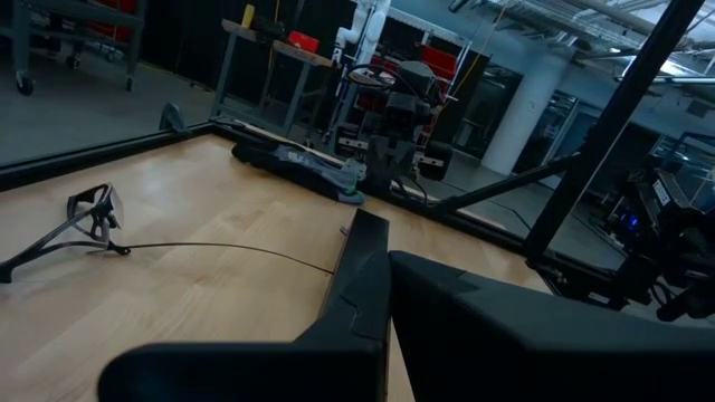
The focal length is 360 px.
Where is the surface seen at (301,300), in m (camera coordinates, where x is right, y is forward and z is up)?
(-0.058, 0.355, -0.095)

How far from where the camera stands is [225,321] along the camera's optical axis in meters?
0.296

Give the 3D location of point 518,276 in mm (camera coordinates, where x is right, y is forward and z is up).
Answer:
(292, 663, -133)

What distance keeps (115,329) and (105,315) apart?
16 mm

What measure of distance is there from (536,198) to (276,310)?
459.4 cm

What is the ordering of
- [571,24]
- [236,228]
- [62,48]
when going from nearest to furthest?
[236,228] < [62,48] < [571,24]

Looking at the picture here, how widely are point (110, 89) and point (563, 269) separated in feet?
12.045

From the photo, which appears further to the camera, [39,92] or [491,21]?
[491,21]

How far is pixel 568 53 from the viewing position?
4733mm

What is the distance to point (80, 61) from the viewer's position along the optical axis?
140.04 inches

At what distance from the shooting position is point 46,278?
0.268m

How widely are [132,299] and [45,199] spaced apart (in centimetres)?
18.7

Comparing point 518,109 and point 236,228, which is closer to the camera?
point 236,228

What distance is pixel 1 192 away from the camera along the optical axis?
359 millimetres

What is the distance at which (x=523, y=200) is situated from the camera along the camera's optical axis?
4.144 metres

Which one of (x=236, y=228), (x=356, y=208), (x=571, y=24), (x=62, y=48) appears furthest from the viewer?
(x=571, y=24)

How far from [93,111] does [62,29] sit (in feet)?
4.768

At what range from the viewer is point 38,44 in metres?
3.340

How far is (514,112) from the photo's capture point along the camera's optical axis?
493.7 centimetres

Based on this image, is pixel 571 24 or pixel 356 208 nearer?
pixel 356 208

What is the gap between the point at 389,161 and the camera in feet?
1.874

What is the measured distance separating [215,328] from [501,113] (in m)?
5.252

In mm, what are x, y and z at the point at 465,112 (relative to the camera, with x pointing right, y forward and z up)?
(1460, 5024, 1283)
